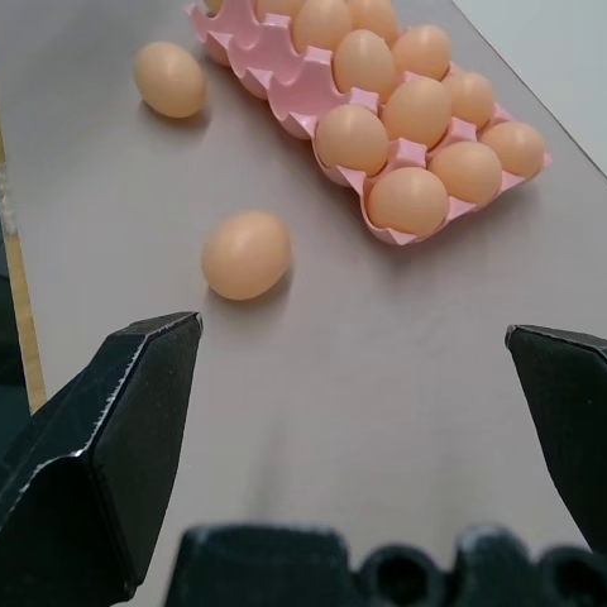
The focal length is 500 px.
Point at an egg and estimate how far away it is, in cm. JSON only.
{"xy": [168, 75], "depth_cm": 28.7}
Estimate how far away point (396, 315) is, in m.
0.258
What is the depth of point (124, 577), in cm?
6.6
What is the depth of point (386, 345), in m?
0.246
